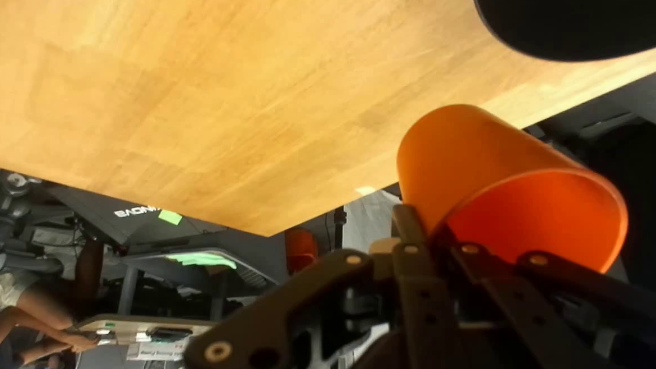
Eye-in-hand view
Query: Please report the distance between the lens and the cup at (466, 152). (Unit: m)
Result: 0.156m.
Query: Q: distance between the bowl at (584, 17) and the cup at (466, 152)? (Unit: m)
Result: 0.169m.
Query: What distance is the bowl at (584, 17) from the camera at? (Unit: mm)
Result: 251mm.
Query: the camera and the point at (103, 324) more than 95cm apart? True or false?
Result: True.
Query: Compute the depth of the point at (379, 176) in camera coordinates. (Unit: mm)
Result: 544mm.
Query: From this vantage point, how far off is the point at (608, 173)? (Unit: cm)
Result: 165.3cm.
